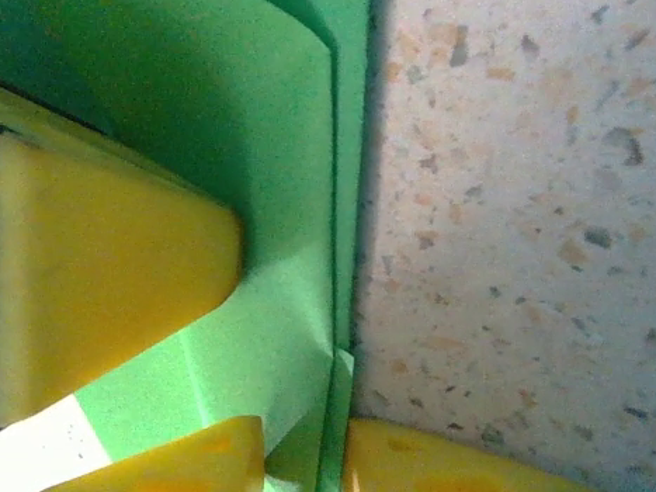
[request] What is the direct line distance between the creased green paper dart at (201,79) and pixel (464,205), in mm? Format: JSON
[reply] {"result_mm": 45}
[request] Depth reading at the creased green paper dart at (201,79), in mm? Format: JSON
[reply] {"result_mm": 86}
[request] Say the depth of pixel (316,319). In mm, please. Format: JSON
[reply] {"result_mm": 86}
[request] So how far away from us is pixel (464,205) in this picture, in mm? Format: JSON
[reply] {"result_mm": 72}
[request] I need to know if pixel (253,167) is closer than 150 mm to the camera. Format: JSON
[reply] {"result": true}
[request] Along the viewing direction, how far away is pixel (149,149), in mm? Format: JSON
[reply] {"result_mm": 98}
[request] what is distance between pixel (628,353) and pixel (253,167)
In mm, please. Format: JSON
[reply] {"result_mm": 56}
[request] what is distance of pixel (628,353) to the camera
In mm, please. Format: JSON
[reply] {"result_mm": 66}
